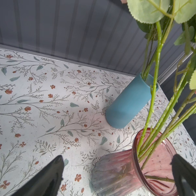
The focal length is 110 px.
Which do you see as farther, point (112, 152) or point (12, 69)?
point (12, 69)

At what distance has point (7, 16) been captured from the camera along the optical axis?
0.427m

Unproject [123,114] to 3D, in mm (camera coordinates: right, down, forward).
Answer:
(88, 52, 363)

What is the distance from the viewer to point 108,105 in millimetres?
485

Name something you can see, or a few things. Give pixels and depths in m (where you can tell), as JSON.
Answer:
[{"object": "blue vase", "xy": [128, 103], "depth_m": 0.331}, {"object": "pink glass vase", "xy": [152, 167]}]

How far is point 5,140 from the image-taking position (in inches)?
12.10

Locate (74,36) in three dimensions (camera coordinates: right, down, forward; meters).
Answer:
(-0.096, -0.247, 0.500)

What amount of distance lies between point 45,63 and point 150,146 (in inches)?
18.84

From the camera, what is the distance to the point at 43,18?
1.433 ft

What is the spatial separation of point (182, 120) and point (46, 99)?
1.294ft

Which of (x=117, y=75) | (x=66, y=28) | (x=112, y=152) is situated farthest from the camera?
(x=117, y=75)

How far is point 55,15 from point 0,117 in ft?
1.168

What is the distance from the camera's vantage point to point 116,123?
401 millimetres

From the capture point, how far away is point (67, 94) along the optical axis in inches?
17.47

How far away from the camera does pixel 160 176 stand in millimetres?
176

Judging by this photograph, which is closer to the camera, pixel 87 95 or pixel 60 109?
pixel 60 109

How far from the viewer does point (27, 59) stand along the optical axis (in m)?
0.470

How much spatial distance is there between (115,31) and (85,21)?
0.135 metres
